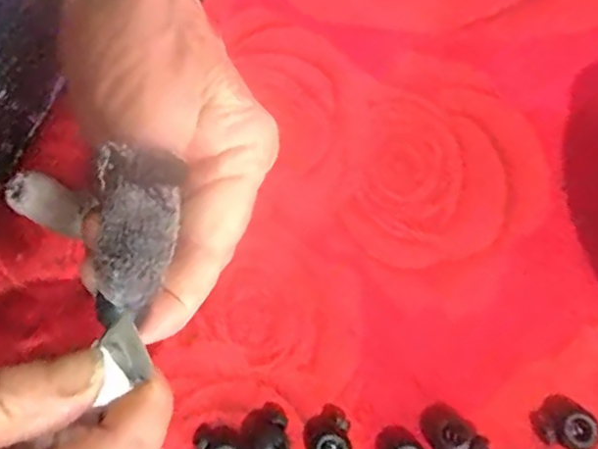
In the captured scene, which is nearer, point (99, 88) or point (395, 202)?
point (99, 88)

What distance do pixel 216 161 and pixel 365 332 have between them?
105 millimetres

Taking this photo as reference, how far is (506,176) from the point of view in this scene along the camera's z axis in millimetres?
288

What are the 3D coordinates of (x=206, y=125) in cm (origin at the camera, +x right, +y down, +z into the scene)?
(-2.9, -3.1, 20.2)

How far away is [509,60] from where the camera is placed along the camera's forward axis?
0.984 feet

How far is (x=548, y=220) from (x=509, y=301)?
0.128 feet

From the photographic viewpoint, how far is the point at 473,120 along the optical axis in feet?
0.962

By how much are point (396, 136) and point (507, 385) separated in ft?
0.354

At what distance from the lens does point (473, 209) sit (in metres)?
0.285

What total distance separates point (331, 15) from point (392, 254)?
0.111 m

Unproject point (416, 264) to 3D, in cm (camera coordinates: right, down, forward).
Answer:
(4.7, 1.6, 27.7)

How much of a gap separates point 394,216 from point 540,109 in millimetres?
82

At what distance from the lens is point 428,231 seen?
28.0 cm

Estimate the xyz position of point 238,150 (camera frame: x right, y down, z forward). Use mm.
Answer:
(-19, -24, 204)

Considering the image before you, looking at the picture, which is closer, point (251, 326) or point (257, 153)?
point (257, 153)

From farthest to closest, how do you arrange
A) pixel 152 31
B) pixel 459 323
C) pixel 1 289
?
pixel 459 323, pixel 1 289, pixel 152 31

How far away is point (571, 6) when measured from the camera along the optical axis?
0.312m

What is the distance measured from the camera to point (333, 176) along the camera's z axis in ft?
0.916

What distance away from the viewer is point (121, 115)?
192 millimetres

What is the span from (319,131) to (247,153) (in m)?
0.082

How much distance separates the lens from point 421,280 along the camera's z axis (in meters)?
0.276

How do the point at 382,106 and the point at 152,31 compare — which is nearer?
the point at 152,31

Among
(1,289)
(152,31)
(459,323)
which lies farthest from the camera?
(459,323)
